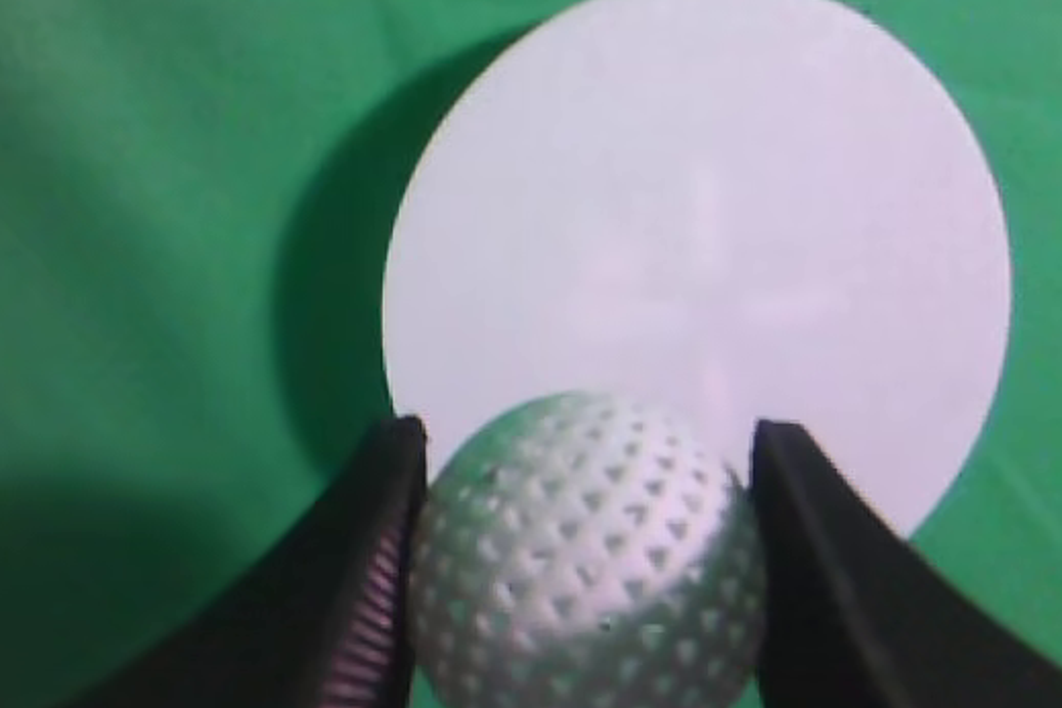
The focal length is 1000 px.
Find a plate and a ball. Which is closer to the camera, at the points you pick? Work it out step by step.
Plate: at (741, 211), depth ≈ 18.9 cm
Ball: at (588, 573), depth ≈ 9.2 cm
Depths: 9.2 < 18.9
Answer: ball
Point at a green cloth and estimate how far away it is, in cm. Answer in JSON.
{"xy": [107, 89], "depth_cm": 19.0}
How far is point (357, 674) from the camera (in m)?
0.077
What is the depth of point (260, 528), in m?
0.194
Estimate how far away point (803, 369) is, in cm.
19.3
